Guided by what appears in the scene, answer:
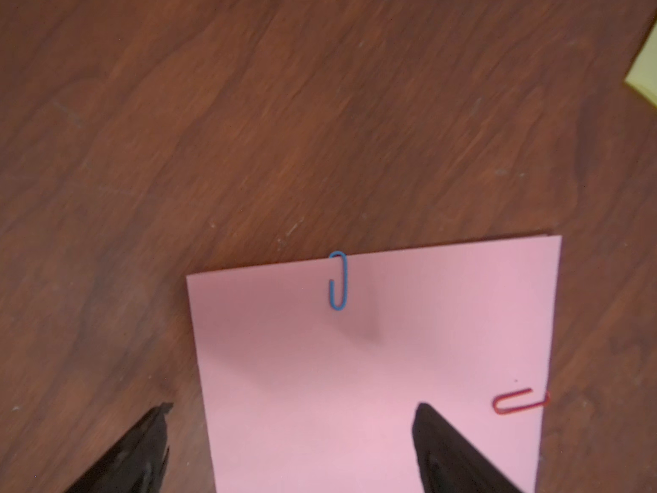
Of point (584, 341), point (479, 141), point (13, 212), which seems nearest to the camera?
point (13, 212)

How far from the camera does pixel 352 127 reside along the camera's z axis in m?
0.11

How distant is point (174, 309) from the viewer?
0.10 meters

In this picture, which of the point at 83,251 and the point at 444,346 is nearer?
the point at 83,251

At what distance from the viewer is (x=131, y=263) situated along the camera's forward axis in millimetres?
93

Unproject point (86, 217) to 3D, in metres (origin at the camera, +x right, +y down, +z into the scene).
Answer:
(-0.082, -0.009, 0.087)

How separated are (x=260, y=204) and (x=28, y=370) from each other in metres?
0.10

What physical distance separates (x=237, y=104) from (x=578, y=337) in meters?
0.17

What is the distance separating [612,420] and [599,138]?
127 millimetres

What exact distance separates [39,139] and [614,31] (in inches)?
8.39

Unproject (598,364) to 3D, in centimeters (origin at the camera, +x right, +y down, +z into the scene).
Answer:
(12.5, 5.2, 15.1)

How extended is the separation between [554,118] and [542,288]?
0.07m

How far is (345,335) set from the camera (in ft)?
0.38

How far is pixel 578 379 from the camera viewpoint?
149mm

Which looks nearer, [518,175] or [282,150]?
[282,150]

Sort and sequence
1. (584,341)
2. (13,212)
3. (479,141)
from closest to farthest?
(13,212)
(479,141)
(584,341)

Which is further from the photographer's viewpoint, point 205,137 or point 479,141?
point 479,141

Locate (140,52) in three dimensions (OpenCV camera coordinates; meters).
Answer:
(-0.061, -0.058, 0.086)

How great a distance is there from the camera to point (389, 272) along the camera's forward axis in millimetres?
118

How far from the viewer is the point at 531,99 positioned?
0.407 feet

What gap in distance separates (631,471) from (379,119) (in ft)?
0.70

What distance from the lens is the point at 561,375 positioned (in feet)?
0.48

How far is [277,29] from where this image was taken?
3.79 inches
